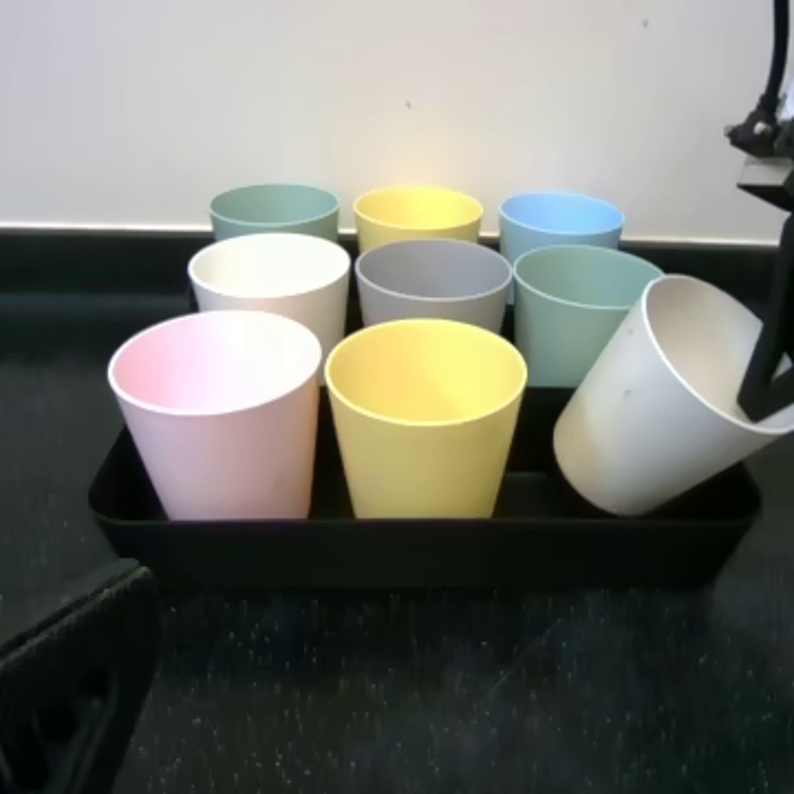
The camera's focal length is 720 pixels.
Prompt: What's the upright pale pink plastic cup at (215, 420)'s width?
Response: 6.6 centimetres

Prompt: How far are the upright pale pink plastic cup at (215, 420) and the white tapered plastic cup at (653, 409) from each other?
Response: 14.8 centimetres

Prompt: Please compare the upright pale pink plastic cup at (215, 420) and the shallow black rectangular plastic tray and say which is nearer to the camera.
Response: The upright pale pink plastic cup

